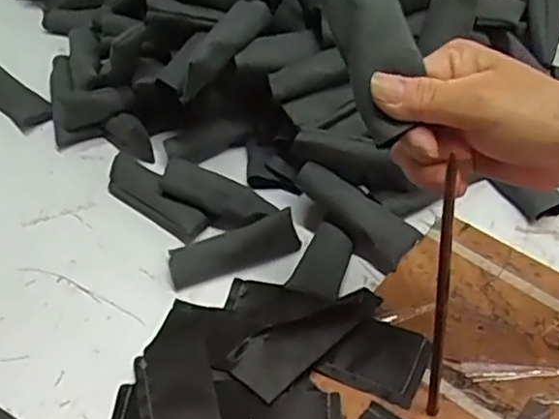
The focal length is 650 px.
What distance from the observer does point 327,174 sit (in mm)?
518

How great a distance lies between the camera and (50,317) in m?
0.525

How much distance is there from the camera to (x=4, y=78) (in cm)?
71.4

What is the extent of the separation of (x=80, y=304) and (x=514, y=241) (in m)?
0.355

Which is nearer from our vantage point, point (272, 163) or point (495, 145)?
point (495, 145)

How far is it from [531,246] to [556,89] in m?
0.234

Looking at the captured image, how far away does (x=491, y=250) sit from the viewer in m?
0.505

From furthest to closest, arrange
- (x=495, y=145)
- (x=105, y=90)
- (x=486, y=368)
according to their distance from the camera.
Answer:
(x=105, y=90), (x=486, y=368), (x=495, y=145)

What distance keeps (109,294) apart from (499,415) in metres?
0.312

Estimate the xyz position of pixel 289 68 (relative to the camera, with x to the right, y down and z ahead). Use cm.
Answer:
(0.9, -11.7, 55.2)

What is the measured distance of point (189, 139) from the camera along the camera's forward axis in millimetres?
644

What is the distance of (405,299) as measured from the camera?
0.484 m

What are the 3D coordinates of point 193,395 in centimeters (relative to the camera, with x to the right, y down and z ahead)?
(-5.9, 12.7, 44.3)

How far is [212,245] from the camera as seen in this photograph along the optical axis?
1.753ft

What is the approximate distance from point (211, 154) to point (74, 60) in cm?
17.1

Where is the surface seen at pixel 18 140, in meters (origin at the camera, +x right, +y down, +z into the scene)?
(-0.256, -0.067, 0.667)

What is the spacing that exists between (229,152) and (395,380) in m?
0.284

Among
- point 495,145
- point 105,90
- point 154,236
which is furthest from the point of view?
point 105,90

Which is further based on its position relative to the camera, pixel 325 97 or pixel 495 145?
pixel 325 97

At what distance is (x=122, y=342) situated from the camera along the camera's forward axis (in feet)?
1.645

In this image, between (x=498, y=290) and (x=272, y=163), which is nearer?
(x=498, y=290)

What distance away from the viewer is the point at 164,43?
2.034 ft

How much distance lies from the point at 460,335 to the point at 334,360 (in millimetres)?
93
